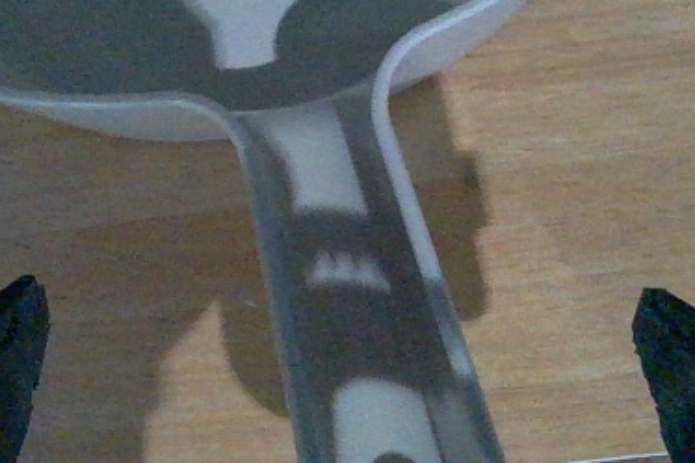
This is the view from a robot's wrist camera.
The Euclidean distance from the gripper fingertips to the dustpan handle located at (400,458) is 4 cm.
